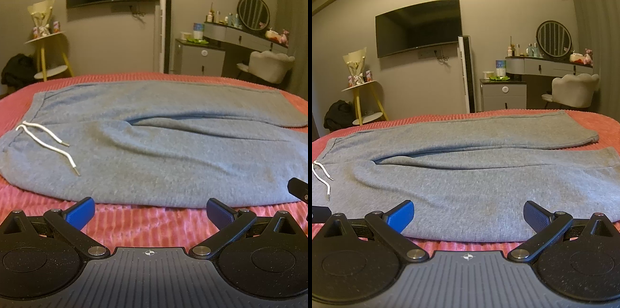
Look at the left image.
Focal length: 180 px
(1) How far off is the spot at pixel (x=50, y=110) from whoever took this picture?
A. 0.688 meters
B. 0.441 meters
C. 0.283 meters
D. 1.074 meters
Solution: B
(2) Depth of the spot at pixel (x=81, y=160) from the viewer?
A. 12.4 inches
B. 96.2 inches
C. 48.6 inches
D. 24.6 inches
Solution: A
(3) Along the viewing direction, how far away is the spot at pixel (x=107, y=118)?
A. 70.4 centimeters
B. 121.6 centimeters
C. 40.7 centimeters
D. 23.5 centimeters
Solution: C
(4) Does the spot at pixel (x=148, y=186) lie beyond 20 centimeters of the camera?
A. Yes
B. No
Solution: A
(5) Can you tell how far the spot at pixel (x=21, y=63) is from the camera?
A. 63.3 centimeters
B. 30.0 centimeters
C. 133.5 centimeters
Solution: C
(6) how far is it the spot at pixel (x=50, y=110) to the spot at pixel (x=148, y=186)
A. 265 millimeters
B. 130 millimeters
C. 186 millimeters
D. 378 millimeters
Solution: D
